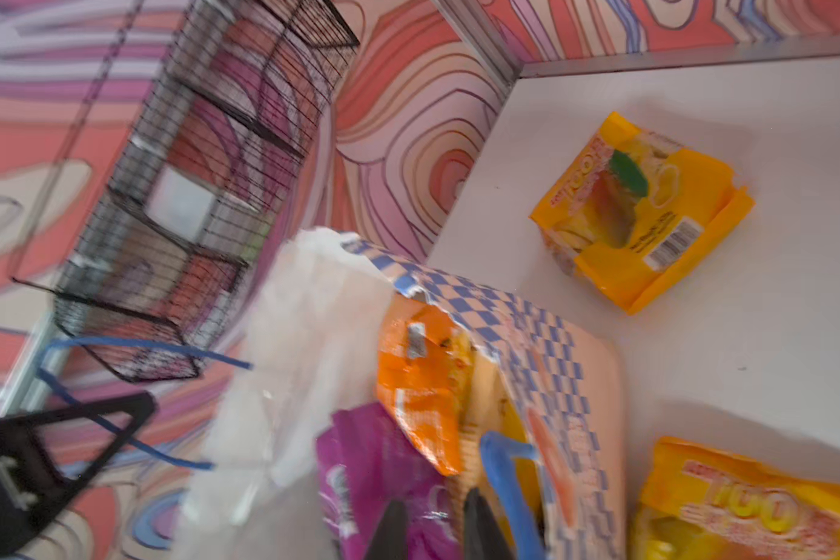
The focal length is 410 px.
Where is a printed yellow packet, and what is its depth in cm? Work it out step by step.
Position in the image: (643, 203)
Endpoints: (574, 160), (699, 261)
Apparent size = sqrt((699 - 574)^2 + (261 - 160)^2) = 161 px
Physical size ≈ 15.5 cm
Depth = focal length * physical size / apparent size = 410 * 15.5 / 161 = 39.5 cm
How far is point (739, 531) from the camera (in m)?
0.25
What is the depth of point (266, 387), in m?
0.30
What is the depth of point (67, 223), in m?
0.43
